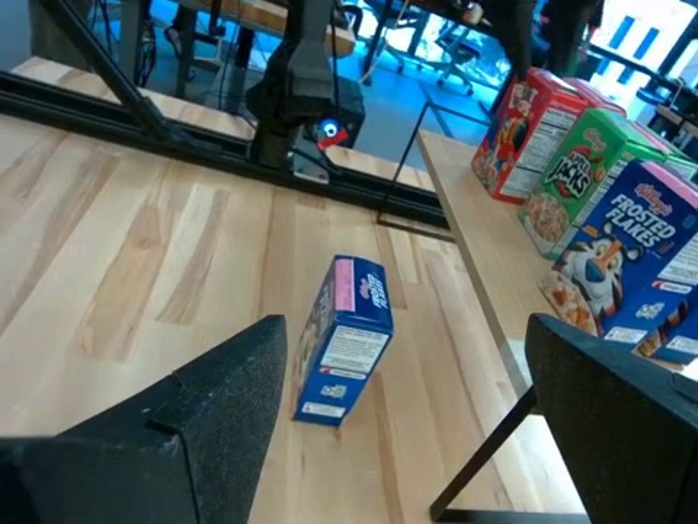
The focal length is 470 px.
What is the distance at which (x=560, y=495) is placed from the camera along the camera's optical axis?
1.333ft

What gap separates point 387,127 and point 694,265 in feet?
9.90

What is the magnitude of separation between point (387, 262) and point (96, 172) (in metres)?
0.36

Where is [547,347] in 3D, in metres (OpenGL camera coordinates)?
(0.041, -0.017, -0.094)

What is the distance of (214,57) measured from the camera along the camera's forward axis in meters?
2.65

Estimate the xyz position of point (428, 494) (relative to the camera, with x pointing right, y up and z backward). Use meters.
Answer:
(0.063, -0.183, -0.369)

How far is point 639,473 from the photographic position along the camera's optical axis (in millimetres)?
68

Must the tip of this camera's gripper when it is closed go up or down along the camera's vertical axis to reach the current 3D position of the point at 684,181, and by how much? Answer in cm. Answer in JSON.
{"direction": "up", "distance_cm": 7.1}

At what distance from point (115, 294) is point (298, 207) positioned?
27.0cm

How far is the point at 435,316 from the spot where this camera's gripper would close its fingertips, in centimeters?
44.9

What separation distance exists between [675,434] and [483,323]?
52.1 centimetres

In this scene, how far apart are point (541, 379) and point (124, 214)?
503mm

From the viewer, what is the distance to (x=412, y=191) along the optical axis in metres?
0.74

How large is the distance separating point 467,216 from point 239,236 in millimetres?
259

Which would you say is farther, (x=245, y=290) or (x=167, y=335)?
(x=245, y=290)

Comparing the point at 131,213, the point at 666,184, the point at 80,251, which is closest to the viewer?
the point at 666,184

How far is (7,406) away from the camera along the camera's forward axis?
324mm

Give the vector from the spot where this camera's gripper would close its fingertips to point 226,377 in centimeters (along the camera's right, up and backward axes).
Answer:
(-3.5, 0.0, 3.5)

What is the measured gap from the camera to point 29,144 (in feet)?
1.80

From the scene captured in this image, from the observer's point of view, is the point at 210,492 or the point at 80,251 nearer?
the point at 210,492

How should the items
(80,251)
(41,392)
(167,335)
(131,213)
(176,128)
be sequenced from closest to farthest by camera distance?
1. (41,392)
2. (167,335)
3. (80,251)
4. (131,213)
5. (176,128)

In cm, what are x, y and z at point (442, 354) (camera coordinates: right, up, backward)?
(10.0, -9.8, -50.0)

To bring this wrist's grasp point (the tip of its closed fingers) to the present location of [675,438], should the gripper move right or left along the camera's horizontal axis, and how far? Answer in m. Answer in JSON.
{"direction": "right", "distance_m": 0.028}

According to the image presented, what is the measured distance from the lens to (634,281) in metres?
0.29

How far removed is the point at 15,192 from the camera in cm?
48.3

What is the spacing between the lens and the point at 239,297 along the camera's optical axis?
18.52 inches

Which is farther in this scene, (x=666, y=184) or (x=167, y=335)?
(x=167, y=335)
